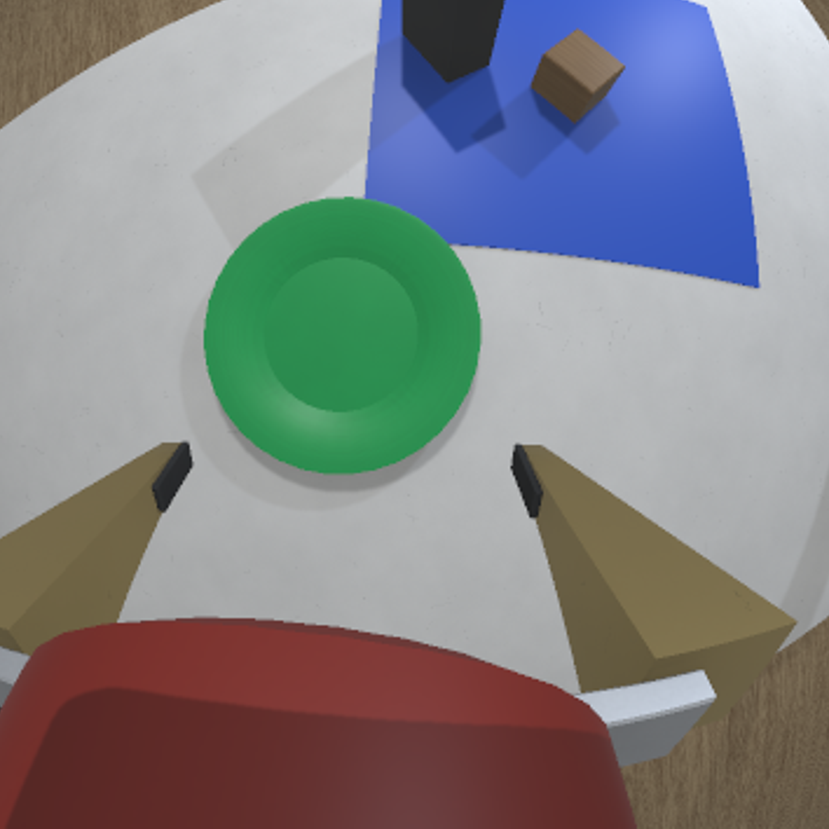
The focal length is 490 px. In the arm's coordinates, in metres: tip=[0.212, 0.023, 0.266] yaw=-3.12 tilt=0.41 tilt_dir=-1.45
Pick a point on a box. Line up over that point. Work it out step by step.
Box: pixel (453, 24)
Where the gripper would land: (381, 417)
Offset right in the picture ≈ 0.043 m
Offset up in the picture ≈ 0.240 m
Picture right, in the arm's axes = (cos(yaw), sin(yaw)) = (cos(-3.12), sin(-3.12)) = (-1.000, -0.022)
Picture up, in the arm's axes = (-sin(yaw), cos(yaw)) = (0.022, -1.000)
Move = offset right × picture right + offset up × picture up = 0.043 × (-1.000, -0.022) + 0.240 × (0.022, -1.000) = (-0.038, -0.241) m
Goal = tip + move = (0.212, 0.023) + (-0.038, -0.241) = (0.174, -0.218) m
Length of the move = √((-0.038)² + (-0.241)²) = 0.244 m
Already lined up (within 0.02 m)? 0.244 ≥ 0.02, so no
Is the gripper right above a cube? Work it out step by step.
Cube: pixel (577, 76)
Where the gripper would land: (381, 417)
Offset right in the picture ≈ 0.127 m
Offset up in the picture ≈ 0.225 m
Picture right, in the arm's axes = (cos(yaw), sin(yaw)) = (cos(-3.12), sin(-3.12)) = (-1.000, -0.022)
Picture up, in the arm's axes = (-sin(yaw), cos(yaw)) = (0.022, -1.000)
Move = offset right × picture right + offset up × picture up = 0.127 × (-1.000, -0.022) + 0.225 × (0.022, -1.000) = (-0.122, -0.228) m
Goal = tip + move = (0.212, 0.023) + (-0.122, -0.228) = (0.090, -0.205) m
Length of the move = √((-0.122)² + (-0.228)²) = 0.259 m
Lined up (within 0.02 m)? 0.259 ≥ 0.02, so no
